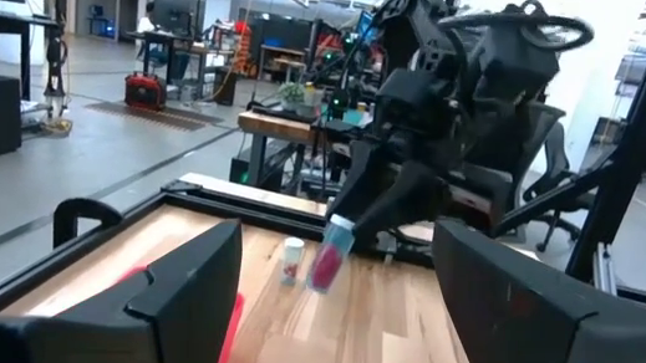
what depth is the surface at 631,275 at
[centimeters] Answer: 282.5 centimeters.
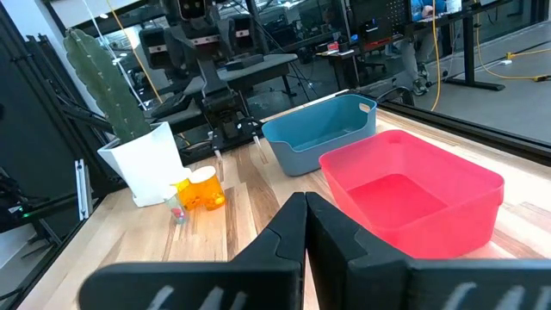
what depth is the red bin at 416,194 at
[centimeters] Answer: 36.5 centimeters.
